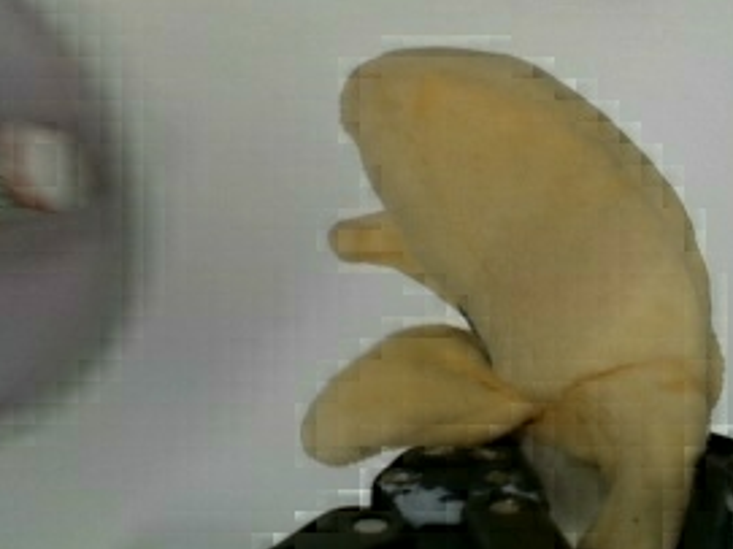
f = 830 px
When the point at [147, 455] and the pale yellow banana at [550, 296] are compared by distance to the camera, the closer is the pale yellow banana at [550, 296].
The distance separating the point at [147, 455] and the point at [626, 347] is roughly 30 centimeters.
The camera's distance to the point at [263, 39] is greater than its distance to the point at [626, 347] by 23 centimeters.
